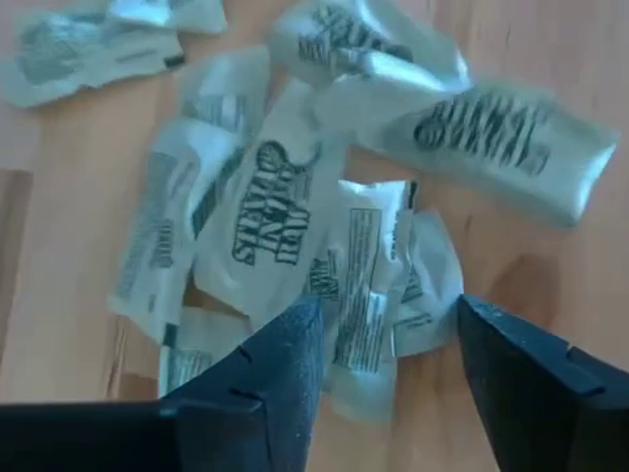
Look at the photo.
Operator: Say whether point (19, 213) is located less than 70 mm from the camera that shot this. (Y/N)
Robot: N
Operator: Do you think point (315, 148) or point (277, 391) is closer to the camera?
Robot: point (277, 391)
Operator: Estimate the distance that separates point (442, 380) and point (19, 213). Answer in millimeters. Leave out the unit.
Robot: 143
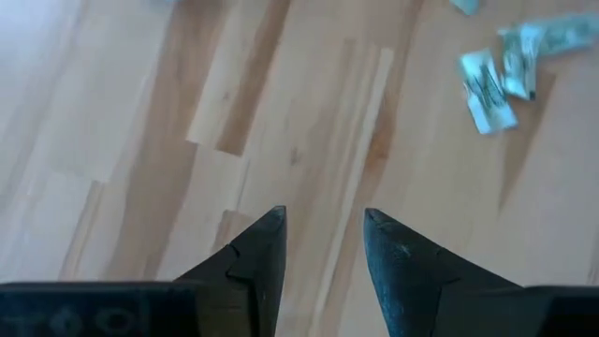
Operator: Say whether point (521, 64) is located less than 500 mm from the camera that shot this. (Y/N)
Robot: Y
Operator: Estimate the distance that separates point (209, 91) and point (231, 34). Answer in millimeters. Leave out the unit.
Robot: 48
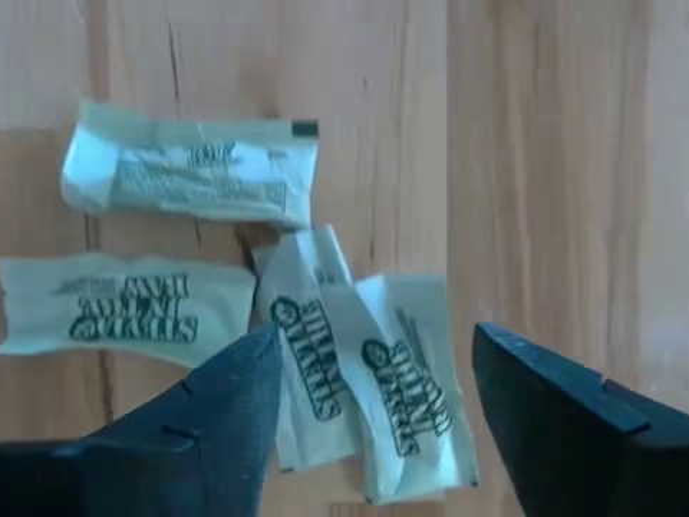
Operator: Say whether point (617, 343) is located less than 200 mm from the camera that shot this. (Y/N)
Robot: Y
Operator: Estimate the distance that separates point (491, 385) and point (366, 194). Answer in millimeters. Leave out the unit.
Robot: 56
